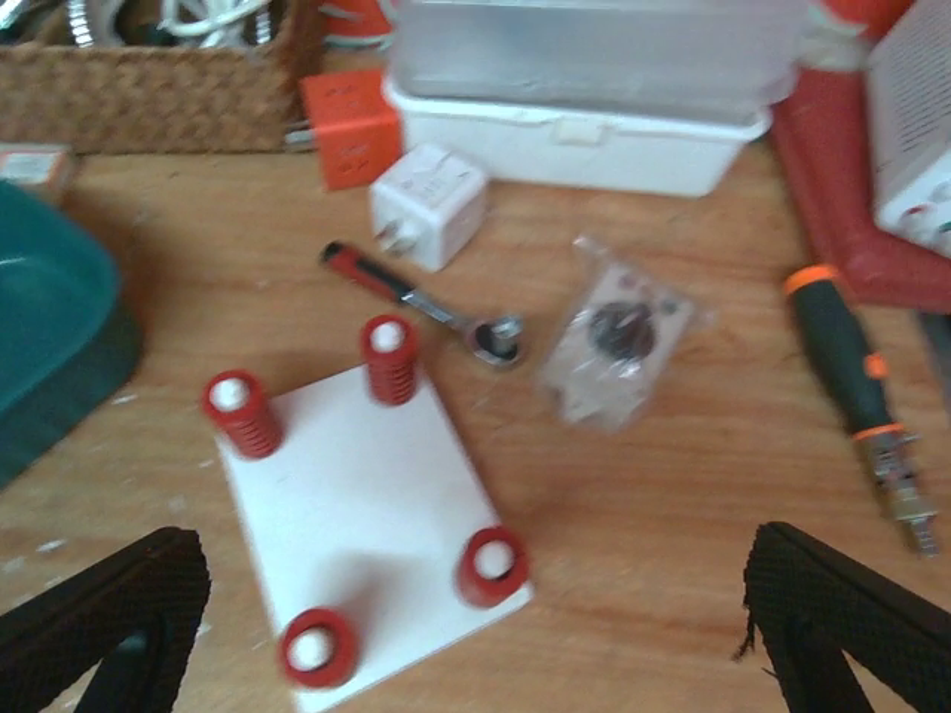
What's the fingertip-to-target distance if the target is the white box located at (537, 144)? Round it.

Distance is 37 cm.

